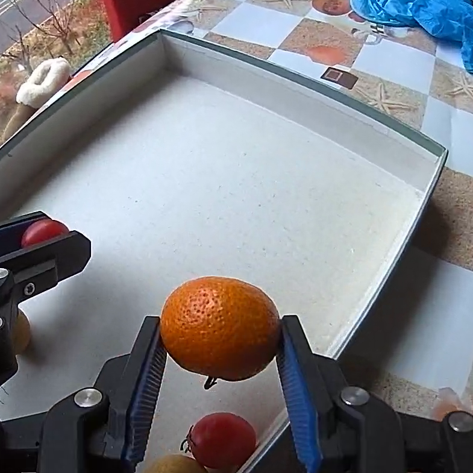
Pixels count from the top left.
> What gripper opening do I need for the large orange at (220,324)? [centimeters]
I'd put it at 3.5 centimeters.
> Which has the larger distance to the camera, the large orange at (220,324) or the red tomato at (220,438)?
The farther one is the red tomato.
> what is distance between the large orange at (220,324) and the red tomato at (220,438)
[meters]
Estimated: 0.054 meters.
